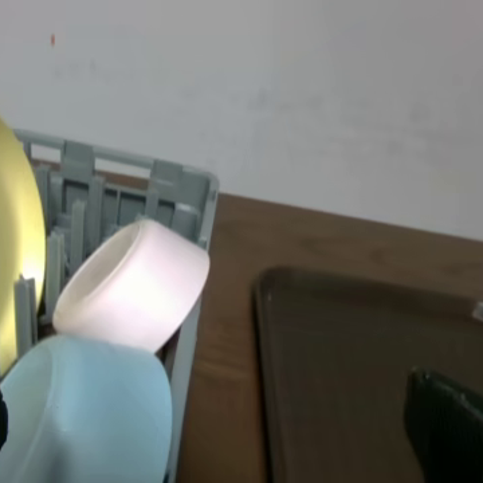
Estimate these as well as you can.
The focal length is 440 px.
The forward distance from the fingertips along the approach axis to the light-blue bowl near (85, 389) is six centimetres.
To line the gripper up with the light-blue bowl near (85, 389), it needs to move four centimetres left.
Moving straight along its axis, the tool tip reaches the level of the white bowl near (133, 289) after fifteen centimetres.
